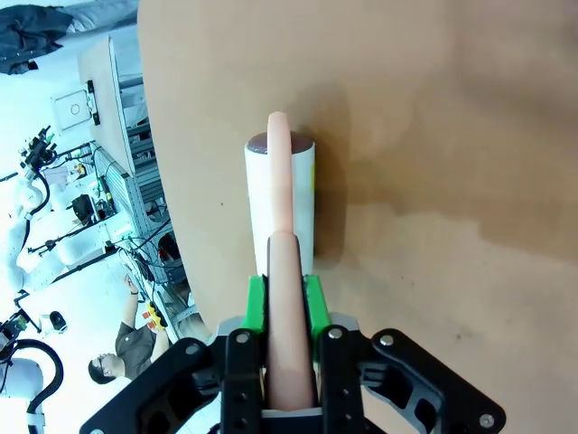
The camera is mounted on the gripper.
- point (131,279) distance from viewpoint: 2.20 m
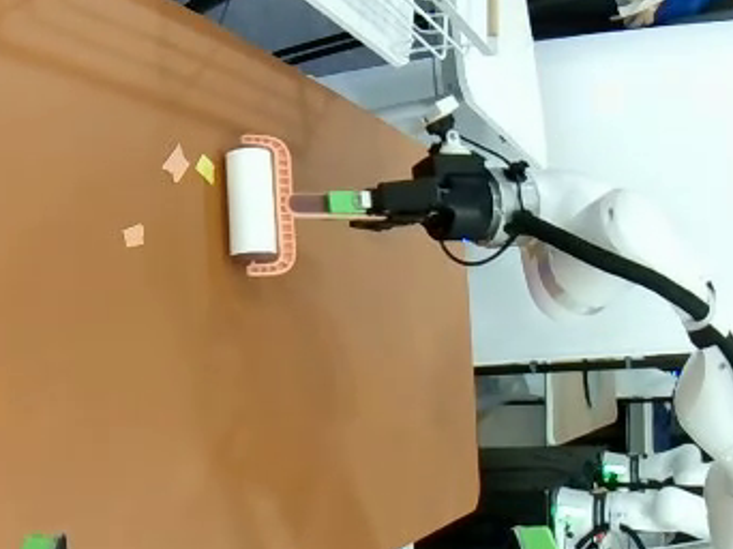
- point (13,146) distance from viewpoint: 0.49 m
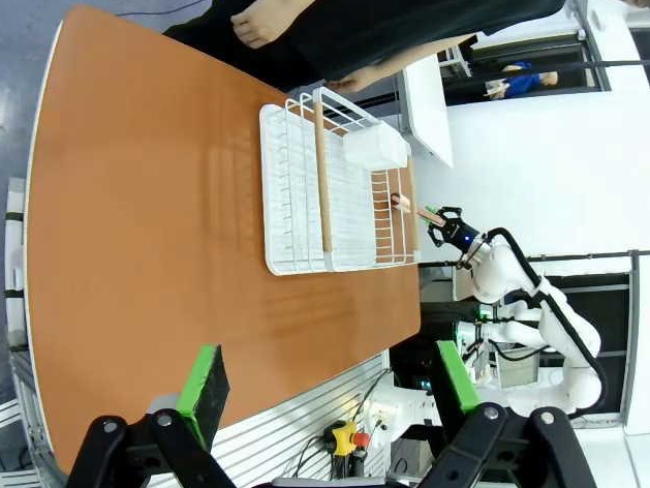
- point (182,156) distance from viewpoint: 0.48 m
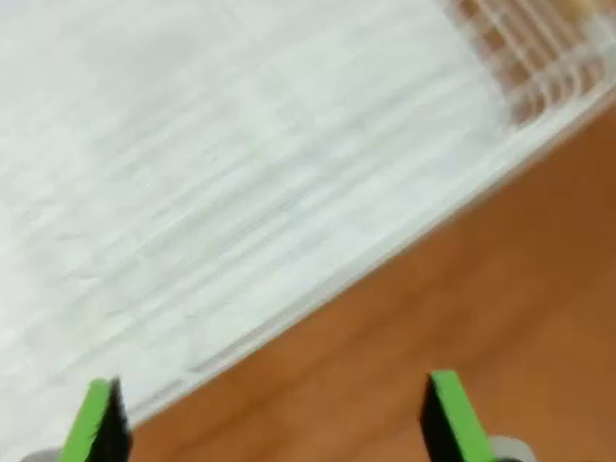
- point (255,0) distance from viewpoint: 0.33 m
